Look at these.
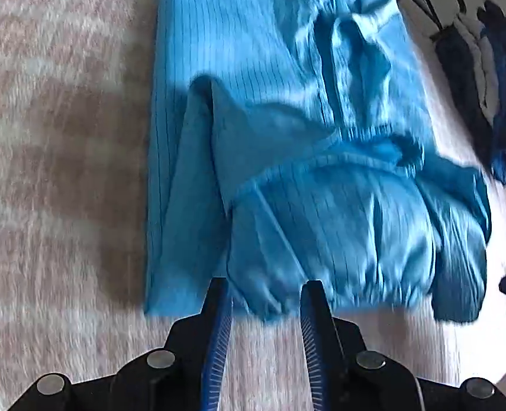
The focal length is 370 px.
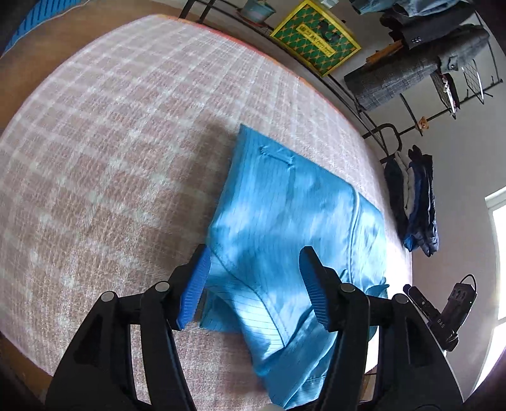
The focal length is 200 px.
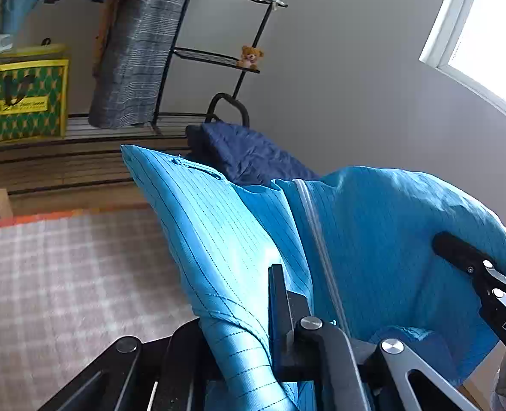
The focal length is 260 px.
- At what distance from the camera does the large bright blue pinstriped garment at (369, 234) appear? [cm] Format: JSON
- {"value_cm": 17.2}
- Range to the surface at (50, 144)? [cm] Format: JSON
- {"value_cm": 67.9}
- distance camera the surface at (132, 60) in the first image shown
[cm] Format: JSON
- {"value_cm": 18.9}
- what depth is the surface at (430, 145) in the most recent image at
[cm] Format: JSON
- {"value_cm": 82.7}
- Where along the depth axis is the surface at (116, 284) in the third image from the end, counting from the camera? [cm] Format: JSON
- {"value_cm": 15.5}
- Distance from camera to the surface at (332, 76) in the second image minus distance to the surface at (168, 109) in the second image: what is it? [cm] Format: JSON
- {"value_cm": 81.7}
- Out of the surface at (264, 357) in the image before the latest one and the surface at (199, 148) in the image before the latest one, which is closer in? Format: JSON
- {"value": "surface at (264, 357) in the image before the latest one"}
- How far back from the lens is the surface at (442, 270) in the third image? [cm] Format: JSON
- {"value_cm": 14.2}
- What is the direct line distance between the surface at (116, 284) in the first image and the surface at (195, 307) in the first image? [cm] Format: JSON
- {"value_cm": 3.8}
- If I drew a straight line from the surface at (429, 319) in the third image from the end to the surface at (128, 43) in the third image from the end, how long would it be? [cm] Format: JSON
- {"value_cm": 32.6}
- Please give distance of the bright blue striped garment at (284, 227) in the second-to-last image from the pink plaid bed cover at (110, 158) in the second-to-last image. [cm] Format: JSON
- {"value_cm": 18.8}
